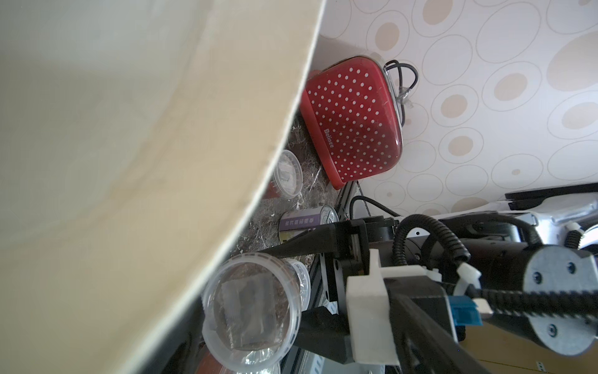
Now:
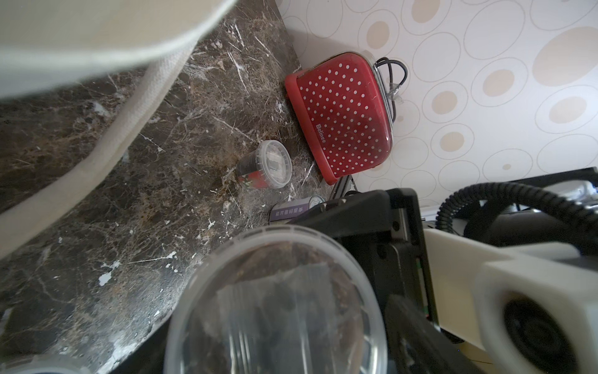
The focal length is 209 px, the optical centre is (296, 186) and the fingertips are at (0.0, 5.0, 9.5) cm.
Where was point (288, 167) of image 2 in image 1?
[298, 176]
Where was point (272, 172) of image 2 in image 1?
[284, 183]
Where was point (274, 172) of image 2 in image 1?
[285, 183]
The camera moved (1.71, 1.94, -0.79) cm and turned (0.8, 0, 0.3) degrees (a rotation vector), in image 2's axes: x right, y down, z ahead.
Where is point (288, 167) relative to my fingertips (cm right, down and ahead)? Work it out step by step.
Match in image 1: (298, 176)
Lens distortion: small
Without the rotation = (298, 176) rotated by (-0.8, 0, -0.3) degrees = (298, 179)
Shift in y = 179 − 167 = 12 px
Pixels from centre = 179 − 186 = -7 px
Depth = (focal length × move down − pixels from centre × move ahead) / shift = (209 × 1.94 − (-7) × (-0.79)) / 12 = (405.46 − 5.53) / 12 = 399.93 / 12 = 33.3 cm
Right of the camera = (x − centre x) × depth / focal length = (288 − 296) × 33.3 / 209 = -1.3 cm
Down from the camera = (y − centre y) × depth / focal length = (167 − 186) × 33.3 / 209 = -3.0 cm
From the fingertips = (right, down, depth) − fingertips = (-1.3, -3.0, 33.3) − (0.0, 5.0, 9.5) = (-1.3, -8.0, 23.8) cm
Would the fingertips close on that exact spot? no
